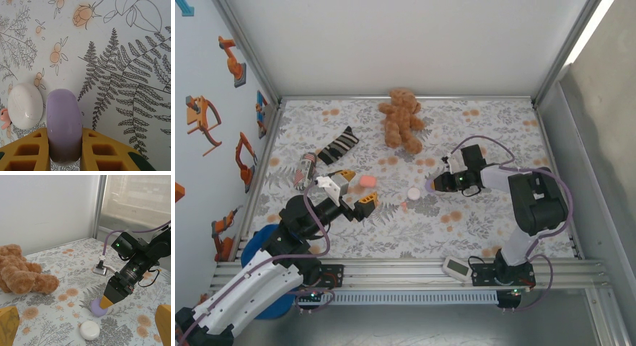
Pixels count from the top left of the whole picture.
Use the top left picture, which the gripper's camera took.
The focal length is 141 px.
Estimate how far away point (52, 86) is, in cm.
14.0
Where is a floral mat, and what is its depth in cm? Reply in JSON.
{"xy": [135, 53], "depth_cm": 9.0}
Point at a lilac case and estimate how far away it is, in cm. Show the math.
Location: (62, 116)
Opposite edges: (46, 128), (82, 125)
Span in the image = √((82 − 46)² + (128 − 125)²) = 36 px
Physical span ≈ 1.9 cm
Depth = focal length × physical span ÷ span in the image = 141 × 1.9 ÷ 36 = 7.4 cm
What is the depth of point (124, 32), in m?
0.094
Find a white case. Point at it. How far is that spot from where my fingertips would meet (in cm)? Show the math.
Where the fingertips would meet: at (65, 136), depth ≈ 9.4 cm
White case: at (25, 105), depth ≈ 13.5 cm
Forward = object depth − fingertip depth = 13.5 − 9.4 = 4.1 cm
Right of the fingertips ≈ -3.9 cm
Down from the fingertips ≈ -1.4 cm
Total distance = √(forward² + right² + down²) = √(4.1² + (-3.9)² + (-1.4)²) = 5.8 cm
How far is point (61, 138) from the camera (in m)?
0.073
